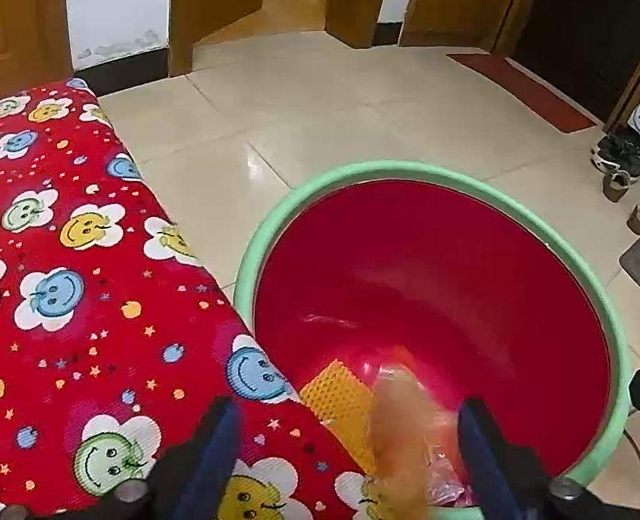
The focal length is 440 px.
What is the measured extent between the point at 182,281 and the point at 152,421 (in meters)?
0.07

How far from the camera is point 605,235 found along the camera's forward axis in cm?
123.3

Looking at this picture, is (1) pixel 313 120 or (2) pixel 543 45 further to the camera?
(2) pixel 543 45

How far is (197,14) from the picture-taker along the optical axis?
1.64m

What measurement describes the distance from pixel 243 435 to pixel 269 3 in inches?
103.21

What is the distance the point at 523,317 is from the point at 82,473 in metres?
0.32

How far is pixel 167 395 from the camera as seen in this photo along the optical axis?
159mm

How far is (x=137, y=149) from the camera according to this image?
1168 mm

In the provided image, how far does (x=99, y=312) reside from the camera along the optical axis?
17.8 cm

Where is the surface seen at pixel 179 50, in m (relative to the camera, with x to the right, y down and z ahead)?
(-0.519, -0.768, 1.405)

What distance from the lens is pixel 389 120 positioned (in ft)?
4.77

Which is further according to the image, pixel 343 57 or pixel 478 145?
pixel 343 57

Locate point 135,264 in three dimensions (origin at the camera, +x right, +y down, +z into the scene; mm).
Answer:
(-89, 1, 198)

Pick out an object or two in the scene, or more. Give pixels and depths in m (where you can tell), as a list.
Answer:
- blurred orange scrap [403, 433]
- green-rimmed red basin [332, 185]: 0.282 m

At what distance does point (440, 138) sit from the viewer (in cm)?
143.1

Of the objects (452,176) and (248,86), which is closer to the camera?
(452,176)

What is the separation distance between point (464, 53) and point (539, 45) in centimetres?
49.7

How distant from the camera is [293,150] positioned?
125.0 cm
